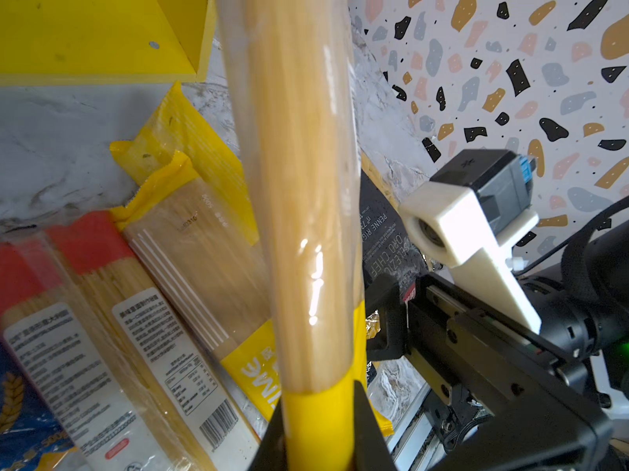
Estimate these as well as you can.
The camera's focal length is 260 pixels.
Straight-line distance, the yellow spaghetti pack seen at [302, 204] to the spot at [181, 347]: 8.2 inches.
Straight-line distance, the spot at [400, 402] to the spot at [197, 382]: 9.4 inches.
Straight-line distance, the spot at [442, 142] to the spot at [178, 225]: 22.8 inches.
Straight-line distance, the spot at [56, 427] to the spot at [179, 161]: 7.5 inches.
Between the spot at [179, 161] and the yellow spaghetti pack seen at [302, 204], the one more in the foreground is the yellow spaghetti pack seen at [302, 204].
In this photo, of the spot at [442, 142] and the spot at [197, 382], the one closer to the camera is the spot at [197, 382].
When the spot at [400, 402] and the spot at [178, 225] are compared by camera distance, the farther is the spot at [400, 402].
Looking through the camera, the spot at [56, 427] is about 6.7 inches away.
